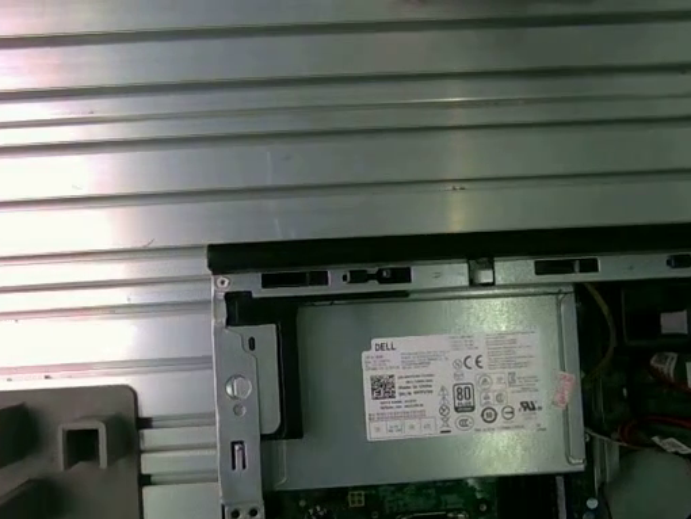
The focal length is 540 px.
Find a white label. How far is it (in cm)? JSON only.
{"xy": [436, 385], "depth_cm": 22.5}
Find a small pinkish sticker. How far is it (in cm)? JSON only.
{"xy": [567, 380], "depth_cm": 22.6}
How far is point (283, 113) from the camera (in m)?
0.39
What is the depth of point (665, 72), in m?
0.40
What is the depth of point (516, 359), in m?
0.23
